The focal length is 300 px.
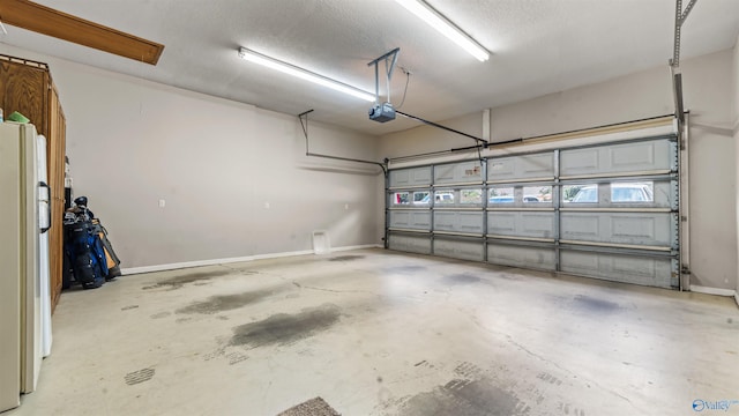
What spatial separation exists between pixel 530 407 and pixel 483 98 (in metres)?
5.61

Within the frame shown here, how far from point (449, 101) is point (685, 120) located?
3.60 meters

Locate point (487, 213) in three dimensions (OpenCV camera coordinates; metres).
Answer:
(2.61, 0.11, 6.52)

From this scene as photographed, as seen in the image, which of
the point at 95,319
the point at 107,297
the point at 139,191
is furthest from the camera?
the point at 139,191

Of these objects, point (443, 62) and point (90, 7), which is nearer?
point (90, 7)

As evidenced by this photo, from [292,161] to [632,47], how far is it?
6486 mm

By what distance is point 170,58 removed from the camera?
14.7 feet

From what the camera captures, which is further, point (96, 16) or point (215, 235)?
point (215, 235)

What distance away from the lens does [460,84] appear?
531 centimetres

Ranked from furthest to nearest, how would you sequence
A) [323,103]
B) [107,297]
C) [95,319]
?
[323,103], [107,297], [95,319]

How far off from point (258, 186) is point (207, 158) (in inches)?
45.8

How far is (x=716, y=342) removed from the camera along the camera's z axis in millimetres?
2576

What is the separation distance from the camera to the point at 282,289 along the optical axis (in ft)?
13.8

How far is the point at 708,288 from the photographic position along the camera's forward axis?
164 inches

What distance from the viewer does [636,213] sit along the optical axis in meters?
4.75

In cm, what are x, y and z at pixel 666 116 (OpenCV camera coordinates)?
(450, -139, 447)

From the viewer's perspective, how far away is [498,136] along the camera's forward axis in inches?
254

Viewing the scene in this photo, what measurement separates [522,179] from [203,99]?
6604 millimetres

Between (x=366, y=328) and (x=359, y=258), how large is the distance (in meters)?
4.10

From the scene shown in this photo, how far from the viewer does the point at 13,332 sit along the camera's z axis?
5.55 feet

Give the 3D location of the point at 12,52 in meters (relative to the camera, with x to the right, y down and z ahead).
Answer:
(-5.03, -2.19, 4.16)

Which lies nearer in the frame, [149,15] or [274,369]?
[274,369]

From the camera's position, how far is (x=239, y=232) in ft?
21.1
